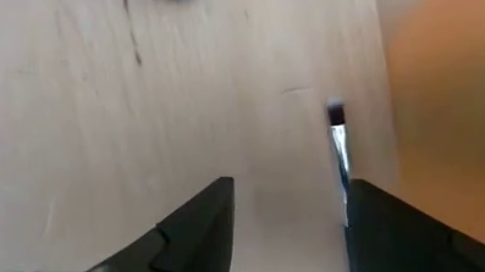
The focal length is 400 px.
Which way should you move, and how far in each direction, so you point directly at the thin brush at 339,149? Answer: Roughly 0.4 inches right and 0.5 inches up.
